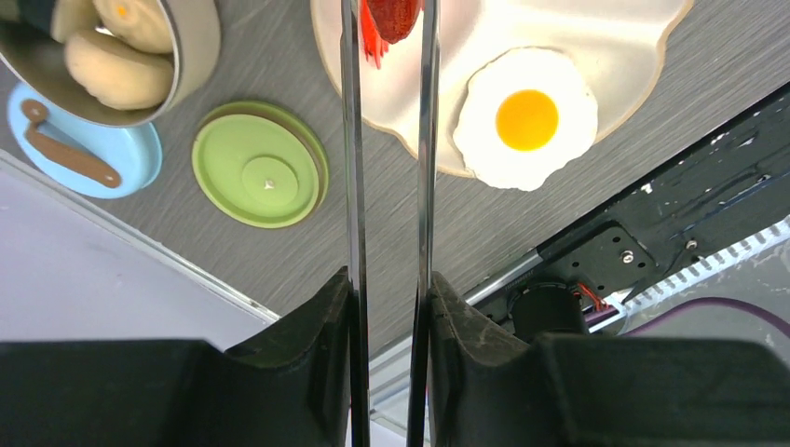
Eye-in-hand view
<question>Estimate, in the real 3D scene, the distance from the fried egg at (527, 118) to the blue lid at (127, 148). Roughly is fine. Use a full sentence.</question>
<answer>Measured point to point, the fried egg at (527, 118) and the blue lid at (127, 148) are 30 cm apart.</answer>
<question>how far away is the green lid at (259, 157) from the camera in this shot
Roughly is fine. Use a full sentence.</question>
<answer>Seen from the camera, the green lid at (259, 157) lies at a depth of 32 cm.</answer>
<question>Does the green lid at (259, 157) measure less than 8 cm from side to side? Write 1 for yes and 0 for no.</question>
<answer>0</answer>
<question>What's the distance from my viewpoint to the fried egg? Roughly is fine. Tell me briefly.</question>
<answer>The fried egg sits 26 cm from the camera.</answer>
